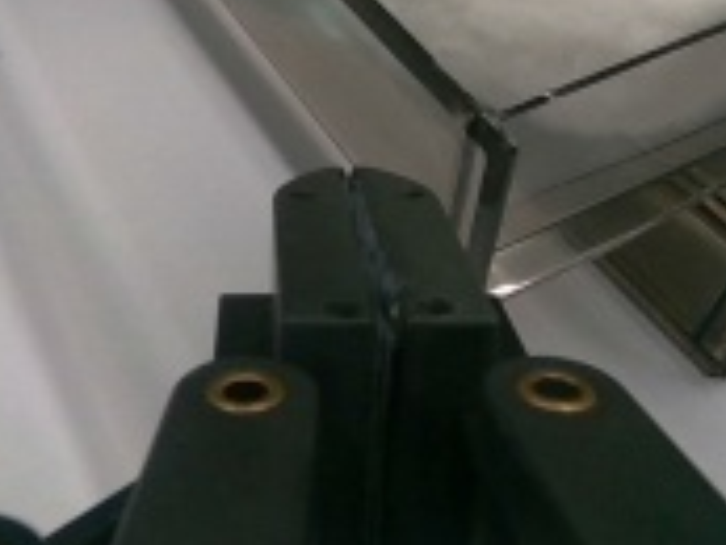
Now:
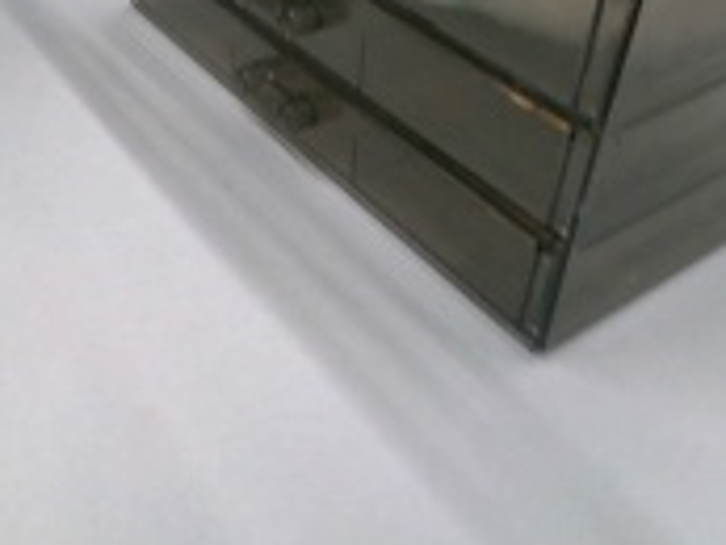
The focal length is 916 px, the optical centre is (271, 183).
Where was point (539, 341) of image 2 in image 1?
[724, 364]
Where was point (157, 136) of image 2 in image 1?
[241, 52]
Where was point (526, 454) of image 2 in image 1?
hidden
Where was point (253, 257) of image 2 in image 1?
hidden
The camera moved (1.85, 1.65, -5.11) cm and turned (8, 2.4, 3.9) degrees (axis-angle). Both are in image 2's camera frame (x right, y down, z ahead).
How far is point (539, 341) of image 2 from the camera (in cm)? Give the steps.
Same point in image 1: (724, 364)
Lens distortion: small
Without the rotation = (724, 364) rotated by (-8, -2.4, -3.9) degrees = (708, 465)
Shift in x = 708 - 539 = 169 px
Pixels from centre = 708 - 271 = 437 px
Depth = (focal length · move right - pixels from centre · move ahead) / shift = (916 · 1.85 - 437 · (-5.11)) / 169 = (1694.6 - (-2233.07)) / 169 = 3927.67 / 169 = 23.2 cm
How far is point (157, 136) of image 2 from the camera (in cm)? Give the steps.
Same point in image 1: (241, 52)
Lens distortion: small
Without the rotation = (241, 52) rotated by (-8, -2.4, -3.9) degrees = (199, 184)
Shift in y = 184 - 136 = 48 px
Pixels from centre = 184 - 183 = 1 px
Depth = (focal length · move down - pixels from centre · move ahead) / shift = (916 · 1.65 - 1 · (-5.11)) / 48 = (1511.4 - (-5.11)) / 48 = 1516.51 / 48 = 31.6 cm
